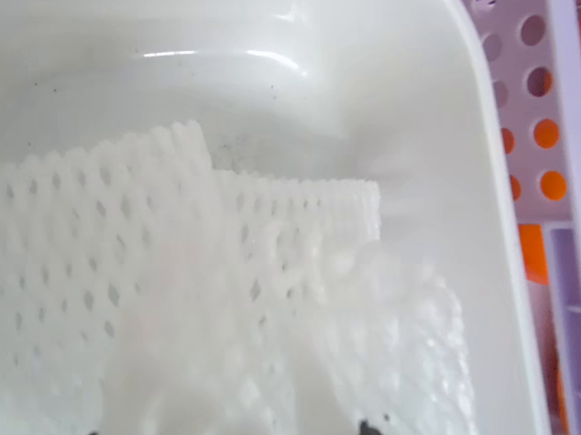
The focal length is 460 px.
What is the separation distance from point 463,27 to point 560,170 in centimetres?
4.8

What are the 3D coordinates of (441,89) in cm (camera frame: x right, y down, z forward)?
(4.5, -3.7, 14.3)

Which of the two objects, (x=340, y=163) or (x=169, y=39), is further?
(x=340, y=163)

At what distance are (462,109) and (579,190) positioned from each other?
0.121 feet

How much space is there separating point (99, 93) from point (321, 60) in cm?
7.9

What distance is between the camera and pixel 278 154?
0.167 m

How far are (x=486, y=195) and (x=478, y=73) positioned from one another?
0.033 m

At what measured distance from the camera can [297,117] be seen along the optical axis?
0.561ft

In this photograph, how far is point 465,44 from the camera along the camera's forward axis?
13.5 cm

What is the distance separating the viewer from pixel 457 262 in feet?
0.506

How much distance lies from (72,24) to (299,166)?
0.289 feet

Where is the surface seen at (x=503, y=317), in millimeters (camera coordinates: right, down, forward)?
(62, 27, 148)

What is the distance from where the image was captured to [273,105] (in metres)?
0.167

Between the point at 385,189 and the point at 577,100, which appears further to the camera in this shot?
the point at 385,189

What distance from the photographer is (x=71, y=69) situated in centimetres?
13.6

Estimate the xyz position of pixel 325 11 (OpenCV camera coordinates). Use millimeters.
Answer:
(11, -62, 147)

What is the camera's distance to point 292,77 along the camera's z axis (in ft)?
0.559

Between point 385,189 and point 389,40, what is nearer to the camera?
point 389,40

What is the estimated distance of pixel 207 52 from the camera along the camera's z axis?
0.510ft

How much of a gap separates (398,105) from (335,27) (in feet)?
0.106

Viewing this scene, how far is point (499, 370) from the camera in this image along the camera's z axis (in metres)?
0.153
